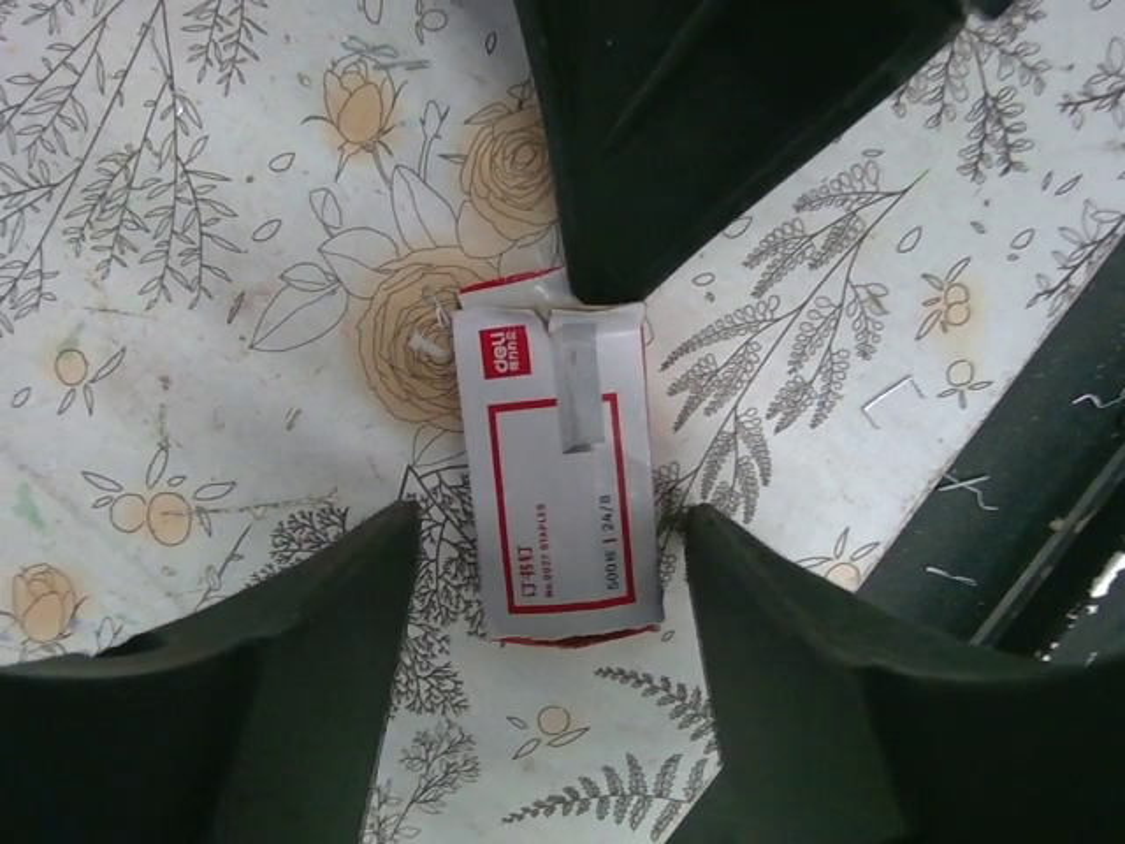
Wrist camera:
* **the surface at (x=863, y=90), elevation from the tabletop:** 6 centimetres
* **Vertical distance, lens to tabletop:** 15 centimetres
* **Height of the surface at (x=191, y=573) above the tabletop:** 0 centimetres
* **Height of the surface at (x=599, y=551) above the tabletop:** 2 centimetres
